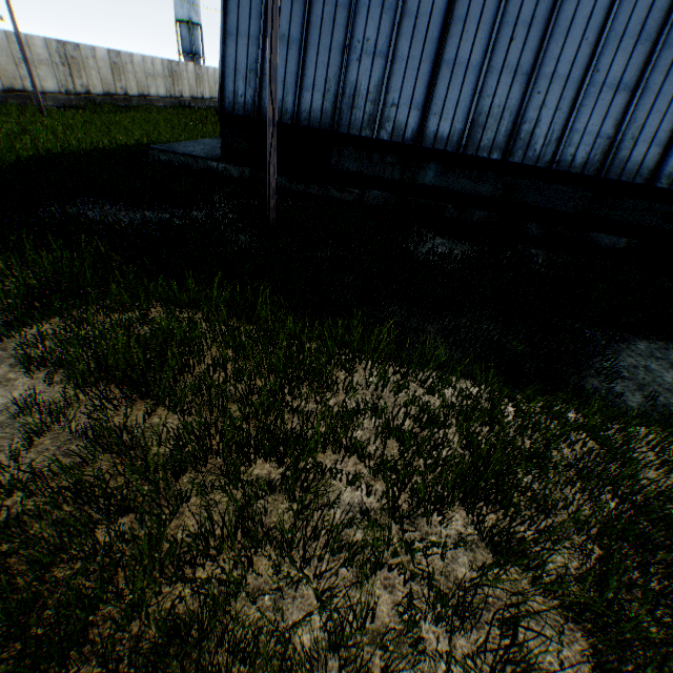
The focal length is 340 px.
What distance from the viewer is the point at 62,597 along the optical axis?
100 inches

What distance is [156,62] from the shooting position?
29.4 m

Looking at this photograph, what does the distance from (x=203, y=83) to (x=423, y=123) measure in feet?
119

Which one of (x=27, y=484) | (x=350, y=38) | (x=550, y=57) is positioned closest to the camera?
(x=27, y=484)

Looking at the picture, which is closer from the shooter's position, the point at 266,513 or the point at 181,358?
the point at 266,513

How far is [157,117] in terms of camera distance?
75.9ft

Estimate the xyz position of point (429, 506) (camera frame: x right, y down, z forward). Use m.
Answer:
(0.91, 1.66, 3.29)

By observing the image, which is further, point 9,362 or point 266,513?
point 9,362

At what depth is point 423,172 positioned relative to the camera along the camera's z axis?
11.7 meters

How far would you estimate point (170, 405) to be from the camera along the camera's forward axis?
3936 millimetres

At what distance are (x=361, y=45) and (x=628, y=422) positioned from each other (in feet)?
40.9

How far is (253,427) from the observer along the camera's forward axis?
12.0ft

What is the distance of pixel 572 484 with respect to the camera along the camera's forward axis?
376 cm

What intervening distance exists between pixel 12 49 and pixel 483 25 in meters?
26.3

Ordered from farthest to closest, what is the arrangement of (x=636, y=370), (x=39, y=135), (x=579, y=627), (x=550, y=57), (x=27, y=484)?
(x=39, y=135) → (x=550, y=57) → (x=636, y=370) → (x=27, y=484) → (x=579, y=627)

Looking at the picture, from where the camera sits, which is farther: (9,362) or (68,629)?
(9,362)

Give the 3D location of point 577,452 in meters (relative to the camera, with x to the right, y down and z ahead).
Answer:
(3.09, 1.49, 4.31)

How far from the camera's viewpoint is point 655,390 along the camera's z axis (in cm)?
560

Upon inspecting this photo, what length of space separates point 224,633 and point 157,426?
7.33 ft

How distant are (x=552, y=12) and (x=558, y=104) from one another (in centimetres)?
233

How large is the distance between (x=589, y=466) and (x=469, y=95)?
37.1 feet

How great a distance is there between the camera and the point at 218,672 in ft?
7.13

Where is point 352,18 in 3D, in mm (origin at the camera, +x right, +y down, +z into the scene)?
(507, -9904, 10477)
